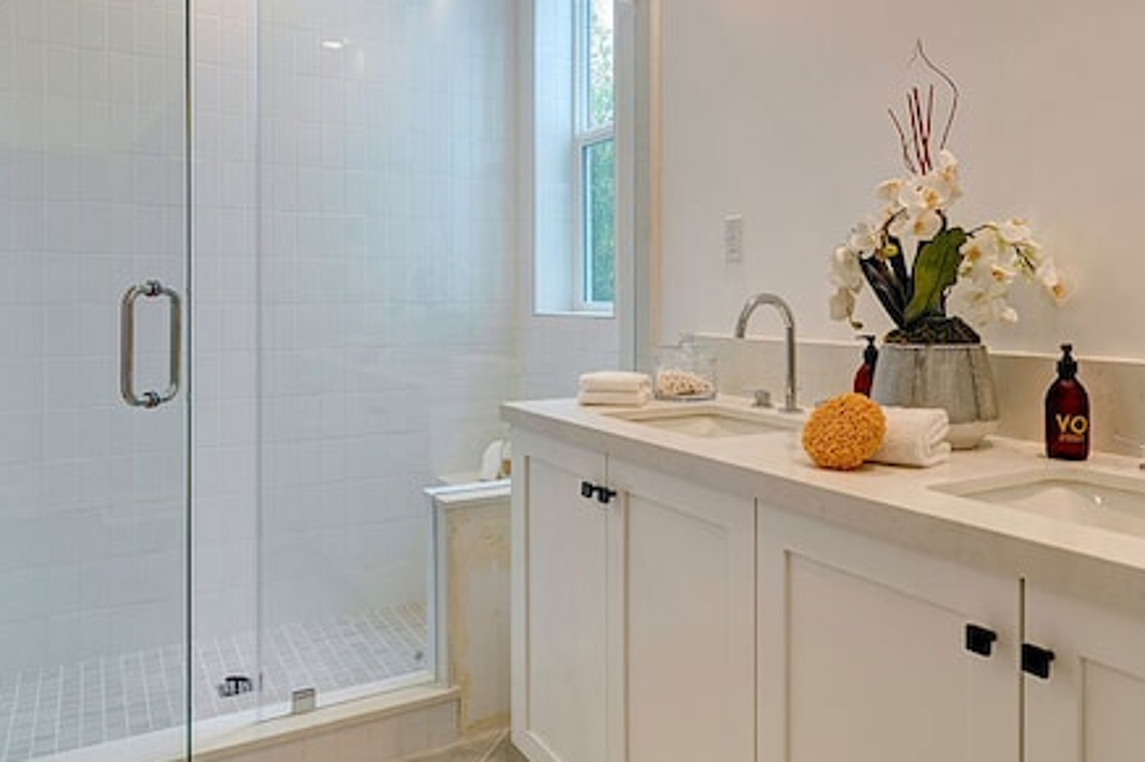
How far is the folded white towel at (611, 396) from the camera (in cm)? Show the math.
Endpoints: (578, 398), (652, 397)
True size ~ 15.8 cm
Apparent size = sqrt((652 - 578)**2 + (398 - 397)**2) = 74 px
Focal length ~ 920 px
Depth = focal length * true size / apparent size = 920 * 15.8 / 74 = 196.4 cm
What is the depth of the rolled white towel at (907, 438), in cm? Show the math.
Endpoints: (877, 452), (951, 452)
True size ~ 10.3 cm
Apparent size = 951 - 877 = 74 px
Depth = focal length * true size / apparent size = 920 * 10.3 / 74 = 128.1 cm
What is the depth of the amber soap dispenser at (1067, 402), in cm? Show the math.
Endpoints: (1067, 343), (1067, 461)
True size ~ 17.4 cm
Apparent size = 461 - 343 = 118 px
Depth = focal length * true size / apparent size = 920 * 17.4 / 118 = 135.7 cm
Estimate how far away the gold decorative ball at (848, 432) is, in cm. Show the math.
Endpoints: (801, 432), (886, 432)
True size ~ 11.7 cm
Apparent size = 886 - 801 = 85 px
Depth = focal length * true size / apparent size = 920 * 11.7 / 85 = 126.6 cm
